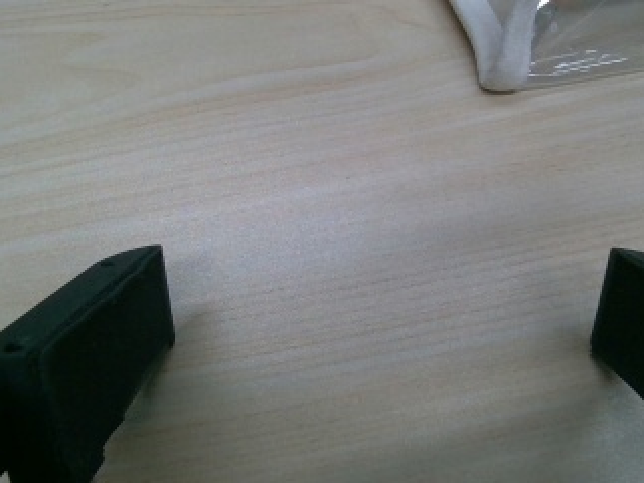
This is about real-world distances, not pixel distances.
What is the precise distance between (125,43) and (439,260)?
123mm

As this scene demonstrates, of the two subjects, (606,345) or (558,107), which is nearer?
(606,345)

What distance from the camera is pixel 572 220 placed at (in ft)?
0.364

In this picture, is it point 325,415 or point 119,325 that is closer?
point 119,325

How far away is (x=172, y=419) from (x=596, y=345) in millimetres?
95

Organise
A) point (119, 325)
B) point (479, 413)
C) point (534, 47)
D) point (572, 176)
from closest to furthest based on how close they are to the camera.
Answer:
point (119, 325)
point (479, 413)
point (572, 176)
point (534, 47)

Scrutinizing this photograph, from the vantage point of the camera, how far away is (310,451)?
91mm

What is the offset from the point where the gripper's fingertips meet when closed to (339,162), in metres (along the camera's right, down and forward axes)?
(-0.010, -0.030, 0.009)

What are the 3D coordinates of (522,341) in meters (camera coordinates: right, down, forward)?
(0.046, 0.023, 0.098)

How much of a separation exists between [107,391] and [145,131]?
0.084 m

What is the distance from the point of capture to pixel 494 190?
0.116m

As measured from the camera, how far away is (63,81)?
13.9 centimetres

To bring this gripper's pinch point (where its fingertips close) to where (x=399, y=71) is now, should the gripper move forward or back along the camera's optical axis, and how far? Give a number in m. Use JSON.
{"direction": "forward", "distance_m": 0.022}

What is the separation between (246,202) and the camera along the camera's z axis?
0.385ft

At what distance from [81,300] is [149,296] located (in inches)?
0.57

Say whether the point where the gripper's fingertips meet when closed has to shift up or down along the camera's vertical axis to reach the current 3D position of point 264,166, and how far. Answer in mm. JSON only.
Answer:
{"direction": "up", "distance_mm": 28}

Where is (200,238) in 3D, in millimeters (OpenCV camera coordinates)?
(-31, -1, 114)

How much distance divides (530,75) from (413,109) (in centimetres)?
4.0

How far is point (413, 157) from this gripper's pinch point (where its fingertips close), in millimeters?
34

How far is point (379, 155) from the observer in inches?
4.80

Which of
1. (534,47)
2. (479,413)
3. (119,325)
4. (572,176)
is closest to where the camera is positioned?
(119,325)

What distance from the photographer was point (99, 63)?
0.466 feet

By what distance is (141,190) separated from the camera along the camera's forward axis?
121 mm

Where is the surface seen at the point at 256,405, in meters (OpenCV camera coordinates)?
(-0.014, 0.036, 0.096)

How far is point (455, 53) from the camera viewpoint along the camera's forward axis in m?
0.138
